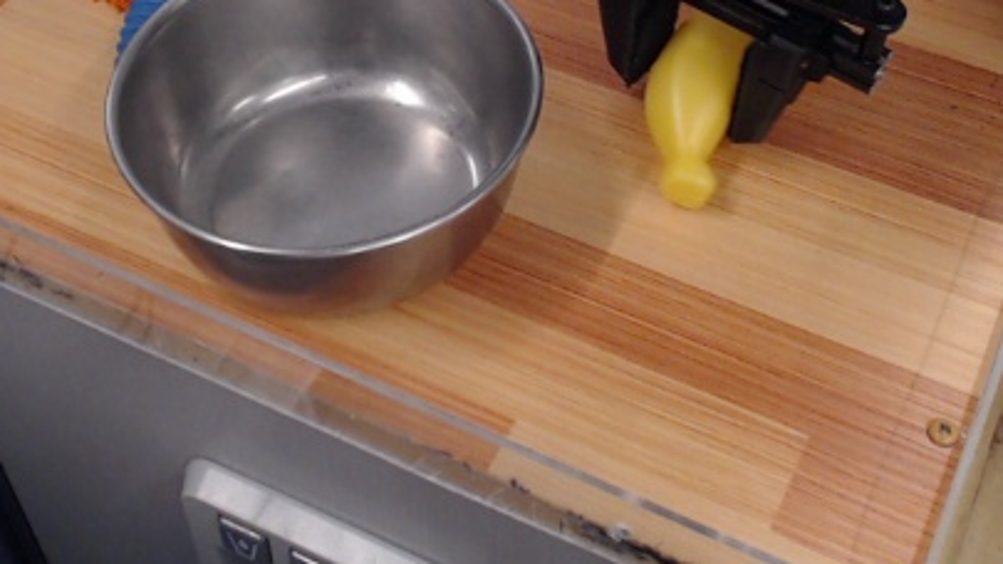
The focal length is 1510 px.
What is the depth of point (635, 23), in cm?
44.3
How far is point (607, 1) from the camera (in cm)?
44.4
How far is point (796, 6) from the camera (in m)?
0.416
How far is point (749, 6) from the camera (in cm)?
42.5
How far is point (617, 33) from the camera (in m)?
0.451
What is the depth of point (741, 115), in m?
0.442
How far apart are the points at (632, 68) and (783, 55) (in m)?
0.062
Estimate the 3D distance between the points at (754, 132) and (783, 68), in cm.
3.4
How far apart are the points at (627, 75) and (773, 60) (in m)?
0.061
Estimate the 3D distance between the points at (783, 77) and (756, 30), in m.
0.017
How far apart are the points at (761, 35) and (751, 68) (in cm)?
1.1
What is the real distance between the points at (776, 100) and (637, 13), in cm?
4.8
